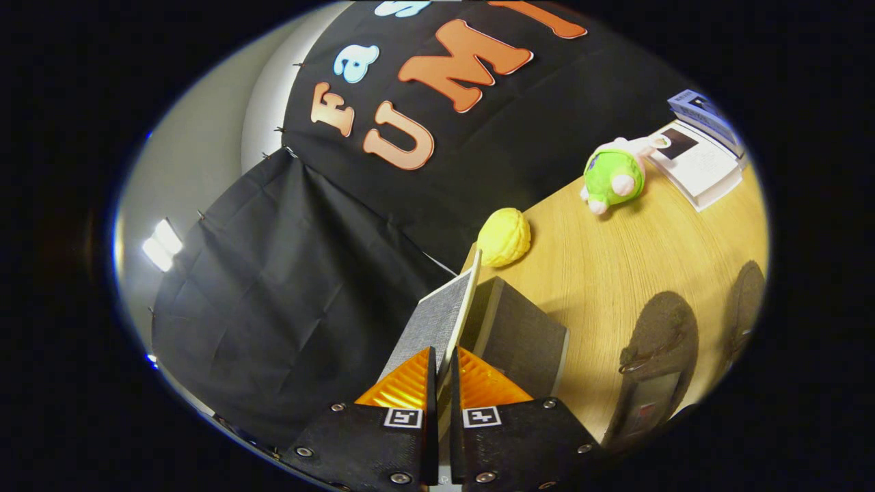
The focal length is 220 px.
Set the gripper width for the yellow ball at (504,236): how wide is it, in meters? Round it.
about 0.14 meters
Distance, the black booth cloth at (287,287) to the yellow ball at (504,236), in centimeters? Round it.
about 94 centimeters
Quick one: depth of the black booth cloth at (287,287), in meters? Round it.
about 0.84 meters
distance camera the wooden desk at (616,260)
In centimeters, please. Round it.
about 29 centimeters
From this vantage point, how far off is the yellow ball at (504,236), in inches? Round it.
about 20 inches
